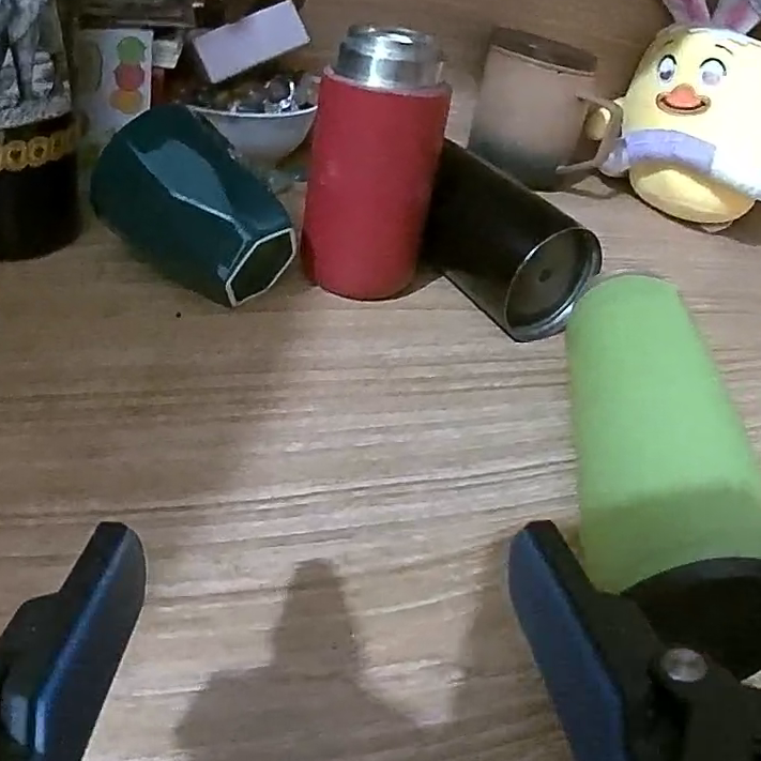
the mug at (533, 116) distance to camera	457 millimetres.
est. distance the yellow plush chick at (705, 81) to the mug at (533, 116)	156 millimetres.
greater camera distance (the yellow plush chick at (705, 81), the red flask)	The yellow plush chick.
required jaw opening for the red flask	56 millimetres.
